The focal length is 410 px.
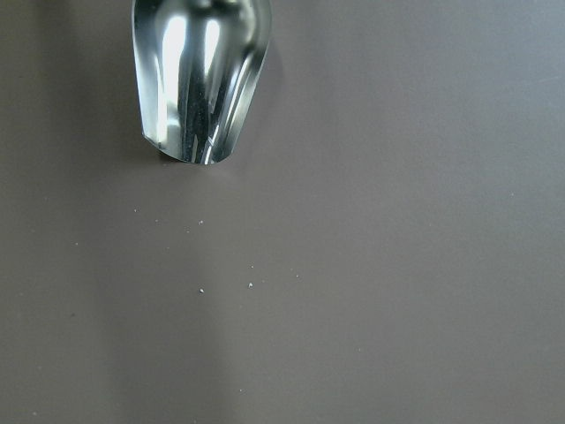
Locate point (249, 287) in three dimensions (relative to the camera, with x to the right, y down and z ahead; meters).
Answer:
(-0.028, 0.062, 0.329)

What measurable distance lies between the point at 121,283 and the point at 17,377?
11.6 centimetres

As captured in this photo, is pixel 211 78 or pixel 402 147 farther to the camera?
pixel 402 147

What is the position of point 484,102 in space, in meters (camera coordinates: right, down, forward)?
(0.159, -0.085, 0.323)

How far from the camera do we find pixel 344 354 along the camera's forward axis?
0.332m

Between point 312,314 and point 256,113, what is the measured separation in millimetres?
168

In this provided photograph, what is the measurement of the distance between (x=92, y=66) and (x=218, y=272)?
7.50 inches

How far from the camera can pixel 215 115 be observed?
302mm

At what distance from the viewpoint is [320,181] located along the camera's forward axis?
32.5 centimetres

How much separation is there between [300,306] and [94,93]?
0.773 ft

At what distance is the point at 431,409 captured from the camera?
33.4cm

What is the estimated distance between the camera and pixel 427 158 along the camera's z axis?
32.5 cm

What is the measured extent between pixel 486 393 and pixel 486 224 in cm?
13.9

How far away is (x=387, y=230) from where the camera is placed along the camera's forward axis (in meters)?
0.327

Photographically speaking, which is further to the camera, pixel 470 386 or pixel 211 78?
pixel 470 386

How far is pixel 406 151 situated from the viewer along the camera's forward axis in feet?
1.065

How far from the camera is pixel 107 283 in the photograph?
0.328m

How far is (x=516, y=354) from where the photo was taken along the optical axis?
332 mm

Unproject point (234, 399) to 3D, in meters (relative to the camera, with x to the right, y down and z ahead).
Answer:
(-0.040, 0.154, 0.333)

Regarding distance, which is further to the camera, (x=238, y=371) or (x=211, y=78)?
(x=238, y=371)

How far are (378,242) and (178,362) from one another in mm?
188
